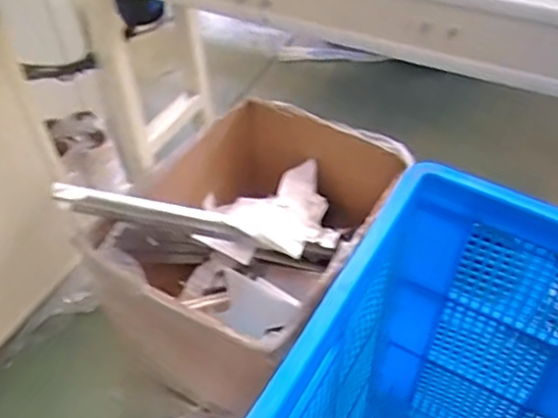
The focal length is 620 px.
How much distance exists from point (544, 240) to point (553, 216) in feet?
0.11

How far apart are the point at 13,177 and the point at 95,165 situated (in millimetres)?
336

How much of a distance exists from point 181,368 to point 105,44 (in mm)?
648

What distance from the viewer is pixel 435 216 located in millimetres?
690

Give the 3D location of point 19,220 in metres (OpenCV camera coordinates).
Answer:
(-0.535, 0.023, 1.305)

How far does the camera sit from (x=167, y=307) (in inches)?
42.19

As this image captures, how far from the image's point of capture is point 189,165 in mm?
1442

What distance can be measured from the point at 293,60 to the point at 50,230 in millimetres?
1004

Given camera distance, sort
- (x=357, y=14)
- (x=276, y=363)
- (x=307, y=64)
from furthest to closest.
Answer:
(x=307, y=64) → (x=276, y=363) → (x=357, y=14)

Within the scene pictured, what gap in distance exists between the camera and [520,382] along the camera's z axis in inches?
31.25

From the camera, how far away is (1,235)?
1.28 m

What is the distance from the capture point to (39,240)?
1.39 metres

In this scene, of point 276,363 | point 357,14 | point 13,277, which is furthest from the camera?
point 13,277

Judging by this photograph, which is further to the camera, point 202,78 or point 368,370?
point 202,78

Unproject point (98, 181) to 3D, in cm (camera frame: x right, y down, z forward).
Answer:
(-45.9, -7.2, 160.5)

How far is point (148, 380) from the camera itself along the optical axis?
4.660ft

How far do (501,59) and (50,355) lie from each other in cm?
118.2

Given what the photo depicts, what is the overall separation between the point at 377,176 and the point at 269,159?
26.9 centimetres

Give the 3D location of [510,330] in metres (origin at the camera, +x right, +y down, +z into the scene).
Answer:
(0.283, 0.148, 0.738)

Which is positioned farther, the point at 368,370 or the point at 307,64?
the point at 307,64

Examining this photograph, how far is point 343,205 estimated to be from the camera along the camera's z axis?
4.865 feet

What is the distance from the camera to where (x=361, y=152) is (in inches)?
52.88
